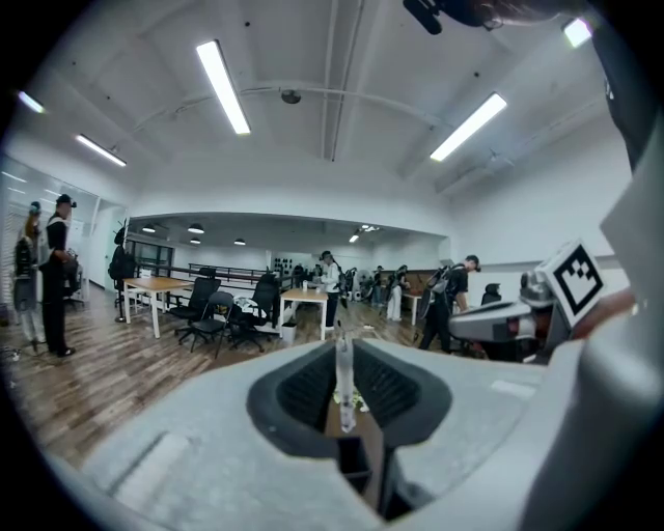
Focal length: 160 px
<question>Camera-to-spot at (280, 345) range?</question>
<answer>~2.1m.</answer>
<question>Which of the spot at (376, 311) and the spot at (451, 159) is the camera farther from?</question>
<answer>The spot at (376, 311).</answer>
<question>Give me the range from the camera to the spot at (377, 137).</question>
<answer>~2.2m.</answer>
